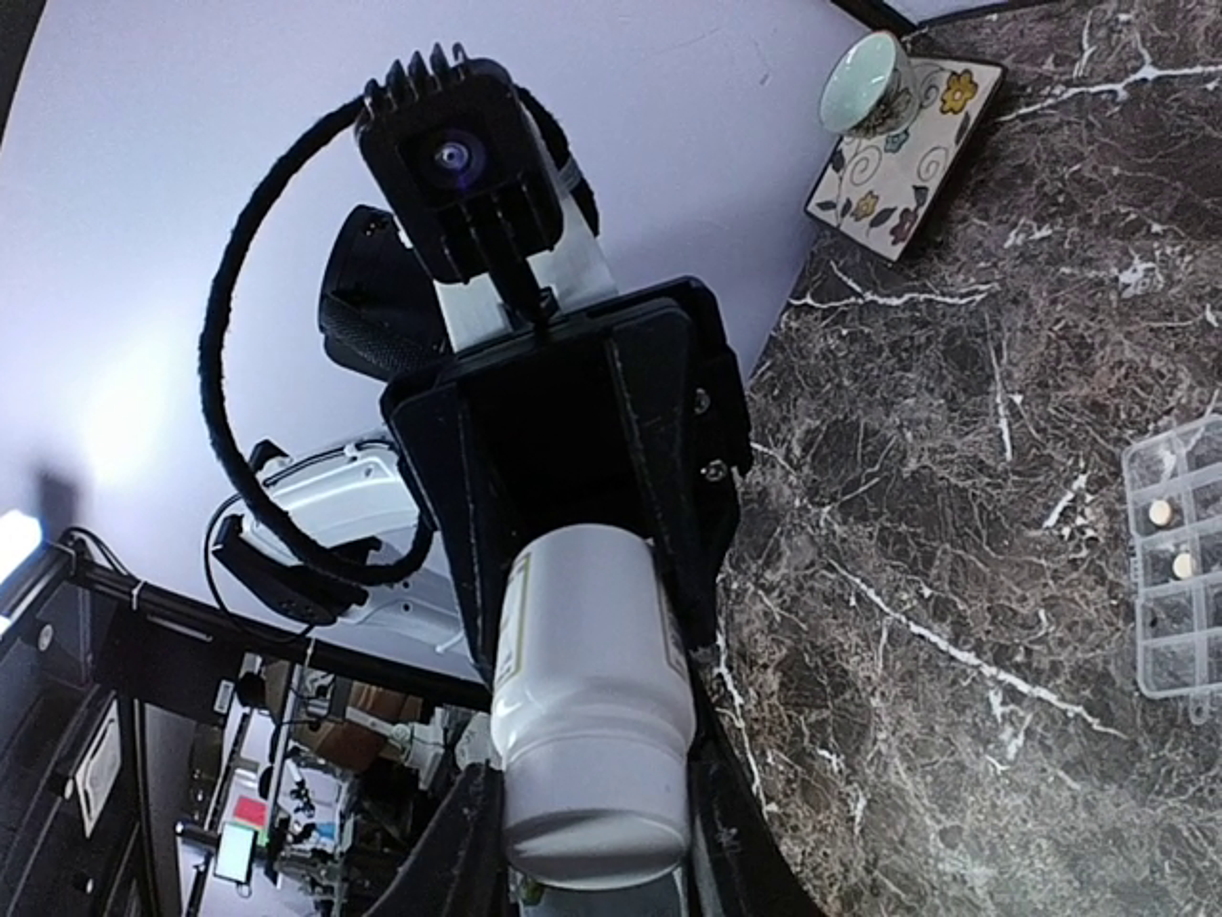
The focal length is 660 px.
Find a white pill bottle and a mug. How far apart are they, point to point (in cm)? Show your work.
White pill bottle: pixel (592, 692), depth: about 9.0 cm
Mug: pixel (871, 100), depth: about 48.5 cm
Offset in the image plane: about 43.1 cm
Depth offset = 48.5 - 9.0 = 39.5 cm
Total distance = sqrt(offset in the image plane^2 + depth offset^2) = sqrt(43.1^2 + 39.5^2) = 58.5 cm
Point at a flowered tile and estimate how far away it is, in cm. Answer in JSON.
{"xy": [881, 182], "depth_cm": 54.5}
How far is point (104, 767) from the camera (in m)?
3.527
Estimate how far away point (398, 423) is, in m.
0.162
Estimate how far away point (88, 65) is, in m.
0.479
